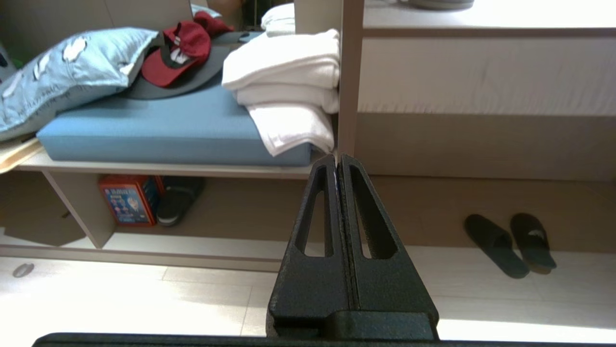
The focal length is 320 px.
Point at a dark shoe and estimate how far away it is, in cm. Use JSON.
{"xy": [178, 200], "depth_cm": 113.3}
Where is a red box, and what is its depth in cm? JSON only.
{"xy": [127, 200], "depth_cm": 104.6}
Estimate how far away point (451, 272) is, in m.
1.03
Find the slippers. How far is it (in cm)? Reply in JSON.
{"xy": [510, 246], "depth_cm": 108.0}
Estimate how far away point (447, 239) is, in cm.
113.2
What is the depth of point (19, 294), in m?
1.02
